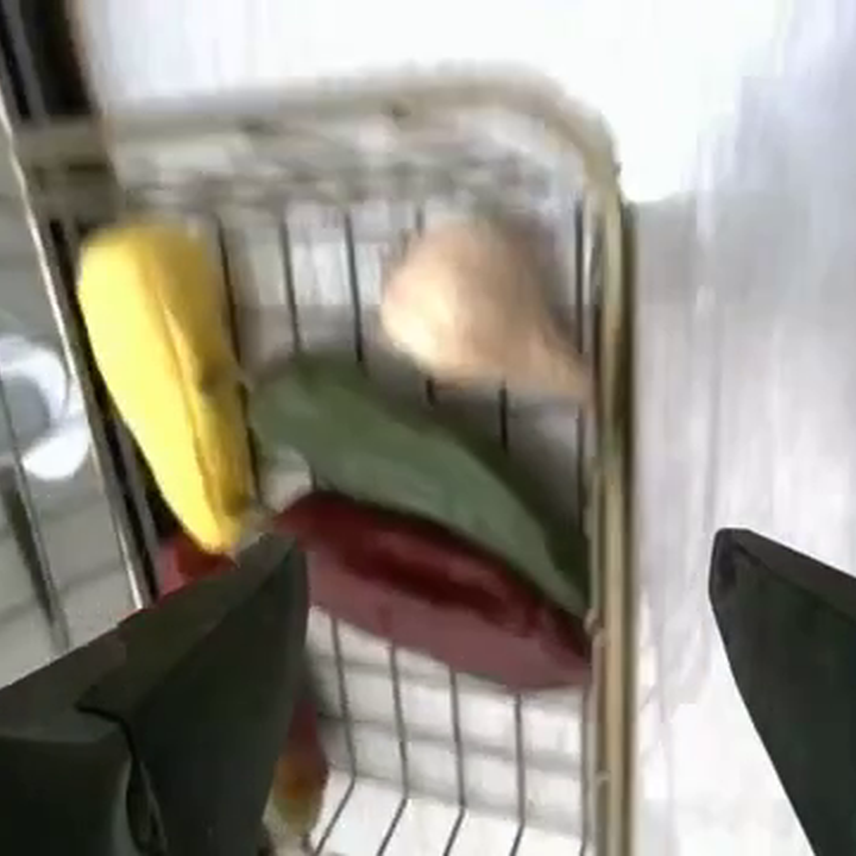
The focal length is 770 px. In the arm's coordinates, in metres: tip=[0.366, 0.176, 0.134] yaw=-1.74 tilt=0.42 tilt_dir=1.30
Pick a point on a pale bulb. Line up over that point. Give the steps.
Pale bulb: at (474, 300)
Spot straight below the gripper: (663, 369)
Error right in the image ≈ -0.047 m
Error up in the image ≈ 0.022 m
Image right, in the arm's axes = (cos(yaw), sin(yaw)) = (cos(-1.74), sin(-1.74)) = (-0.168, -0.986)
Image up, in the arm's axes = (-sin(yaw), cos(yaw)) = (0.986, -0.168)
Move = error right × image right + error up × image up = -0.047 × (-0.168, -0.986) + 0.022 × (0.986, -0.168) = (0.030, 0.043) m
New position = tip + move = (0.366, 0.176) + (0.030, 0.043) = (0.396, 0.219) m
Length of the move = √(0.030² + 0.043²) = 0.052 m
Lined up already (within 0.02 m)? 0.052 ≥ 0.02, so no
